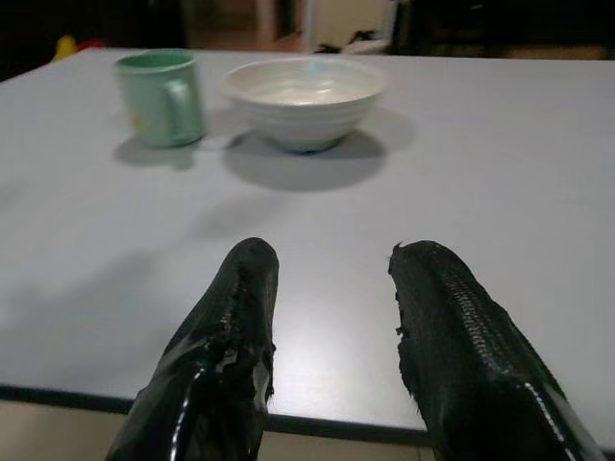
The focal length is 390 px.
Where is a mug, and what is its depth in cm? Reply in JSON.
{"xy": [162, 96], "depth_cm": 36.7}
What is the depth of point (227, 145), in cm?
40.6
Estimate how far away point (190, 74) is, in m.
0.38
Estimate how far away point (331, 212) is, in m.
0.31
